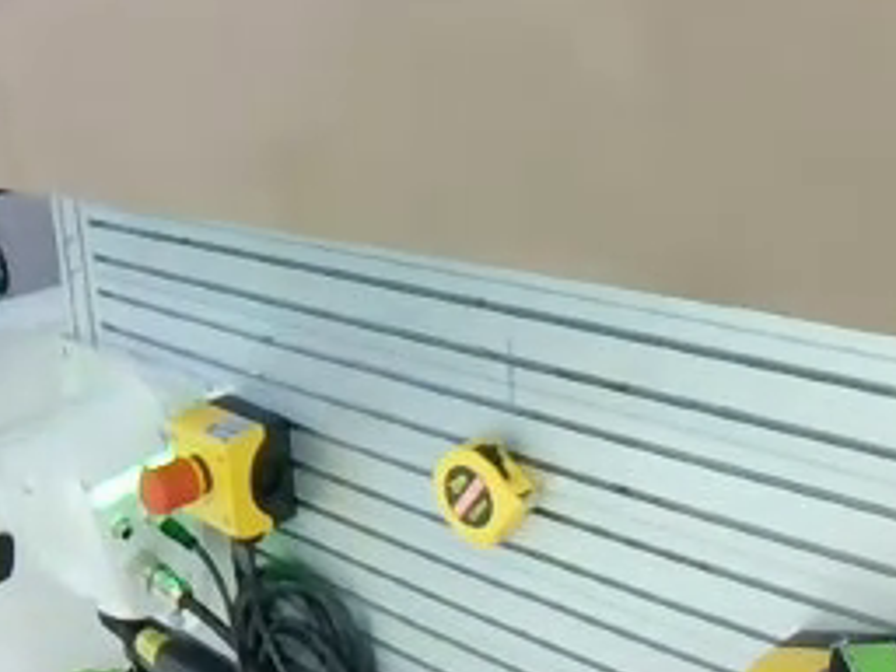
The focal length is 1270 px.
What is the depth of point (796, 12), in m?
0.391
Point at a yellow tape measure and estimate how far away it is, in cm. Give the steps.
Position in the image: (484, 491)
Endpoints: (447, 455), (516, 525)
Apparent size = √((516 − 447)² + (525 − 455)²) = 98 px
Actual size ≈ 5.9 cm
Depth = focal length × actual size / apparent size = 1270 × 5.9 / 98 = 76.5 cm
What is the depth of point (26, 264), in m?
3.082
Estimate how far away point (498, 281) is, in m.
0.715
